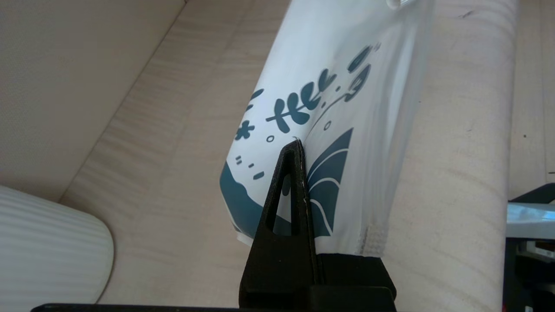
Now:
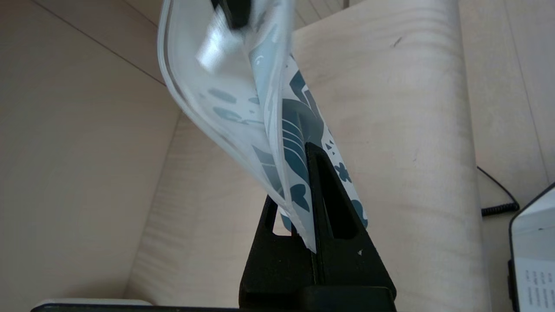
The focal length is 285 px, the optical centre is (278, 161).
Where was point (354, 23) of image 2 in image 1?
out of view
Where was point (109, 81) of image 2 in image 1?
out of view
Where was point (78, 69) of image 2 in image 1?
out of view
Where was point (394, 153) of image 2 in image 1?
[448, 119]
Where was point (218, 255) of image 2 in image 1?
[209, 182]
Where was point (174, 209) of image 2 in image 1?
[150, 120]
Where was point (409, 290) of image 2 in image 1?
[446, 252]
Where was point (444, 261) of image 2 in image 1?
[485, 231]
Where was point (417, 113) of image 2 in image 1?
[478, 87]
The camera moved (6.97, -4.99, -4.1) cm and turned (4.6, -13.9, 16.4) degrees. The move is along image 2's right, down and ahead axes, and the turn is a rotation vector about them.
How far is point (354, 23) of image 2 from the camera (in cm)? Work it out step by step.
Match in image 1: out of view, so can't triangulate
Estimated depth ≈ 29.0 cm
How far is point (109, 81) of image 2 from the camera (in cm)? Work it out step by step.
Match in image 1: out of view, so can't triangulate
Estimated depth ≈ 37.0 cm
